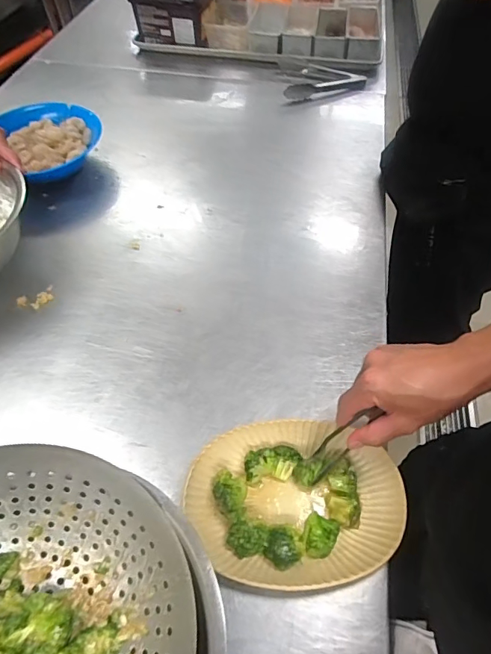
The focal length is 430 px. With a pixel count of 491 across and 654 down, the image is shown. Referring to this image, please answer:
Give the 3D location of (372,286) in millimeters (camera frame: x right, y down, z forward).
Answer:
(199, -65, 657)

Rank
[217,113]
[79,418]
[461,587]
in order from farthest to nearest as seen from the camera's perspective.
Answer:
[217,113] → [79,418] → [461,587]

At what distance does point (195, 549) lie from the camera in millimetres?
377

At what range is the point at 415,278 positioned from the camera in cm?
87.9

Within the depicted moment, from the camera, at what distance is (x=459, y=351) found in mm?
382

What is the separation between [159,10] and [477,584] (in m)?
1.24

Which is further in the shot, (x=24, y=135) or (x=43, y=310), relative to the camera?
(x=24, y=135)

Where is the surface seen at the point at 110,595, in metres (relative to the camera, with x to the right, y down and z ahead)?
(-0.119, 0.239, 0.412)

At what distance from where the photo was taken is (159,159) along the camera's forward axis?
852 mm

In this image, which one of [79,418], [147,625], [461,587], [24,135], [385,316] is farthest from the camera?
[24,135]

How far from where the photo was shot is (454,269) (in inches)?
33.13

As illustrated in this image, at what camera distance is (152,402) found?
57.3 cm

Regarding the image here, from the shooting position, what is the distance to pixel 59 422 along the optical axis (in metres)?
0.56

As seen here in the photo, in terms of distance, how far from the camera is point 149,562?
398mm

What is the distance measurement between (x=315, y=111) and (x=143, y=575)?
3.001 feet

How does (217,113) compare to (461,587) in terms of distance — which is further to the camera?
(217,113)

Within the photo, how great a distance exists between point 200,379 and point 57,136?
0.55m

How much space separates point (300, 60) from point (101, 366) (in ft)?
2.91

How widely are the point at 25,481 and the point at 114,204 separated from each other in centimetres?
51.8

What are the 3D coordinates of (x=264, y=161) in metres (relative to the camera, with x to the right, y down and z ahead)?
(0.040, -0.328, 0.838)

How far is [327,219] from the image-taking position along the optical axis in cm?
74.5

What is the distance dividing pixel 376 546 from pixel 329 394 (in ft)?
0.59

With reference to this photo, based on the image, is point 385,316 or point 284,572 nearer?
point 284,572
